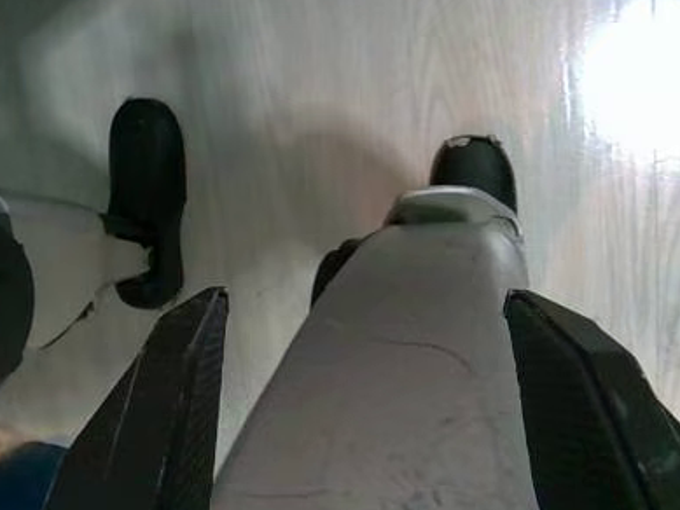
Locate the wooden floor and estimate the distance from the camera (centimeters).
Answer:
(652,180), 57.7 centimeters

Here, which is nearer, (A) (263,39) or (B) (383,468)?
(B) (383,468)

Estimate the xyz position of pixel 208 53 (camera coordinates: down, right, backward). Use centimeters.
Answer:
(-17.6, -11.5, -59.8)

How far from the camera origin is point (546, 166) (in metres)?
0.585

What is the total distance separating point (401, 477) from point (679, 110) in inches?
21.01

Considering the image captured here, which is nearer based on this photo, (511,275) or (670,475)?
(670,475)

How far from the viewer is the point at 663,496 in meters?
0.073

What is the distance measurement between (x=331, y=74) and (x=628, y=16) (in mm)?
237

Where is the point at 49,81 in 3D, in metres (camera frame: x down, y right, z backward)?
(-0.160, -0.268, -0.624)

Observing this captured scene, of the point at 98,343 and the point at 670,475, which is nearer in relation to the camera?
the point at 670,475

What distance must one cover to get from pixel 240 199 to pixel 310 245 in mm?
76

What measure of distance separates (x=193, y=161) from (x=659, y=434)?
0.584 metres

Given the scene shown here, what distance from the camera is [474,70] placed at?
0.573 m

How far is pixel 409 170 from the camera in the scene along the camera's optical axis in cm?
60.3

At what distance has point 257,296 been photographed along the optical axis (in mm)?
656

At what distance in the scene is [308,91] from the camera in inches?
23.47

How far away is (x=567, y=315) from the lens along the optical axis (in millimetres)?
101

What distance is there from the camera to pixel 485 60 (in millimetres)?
569
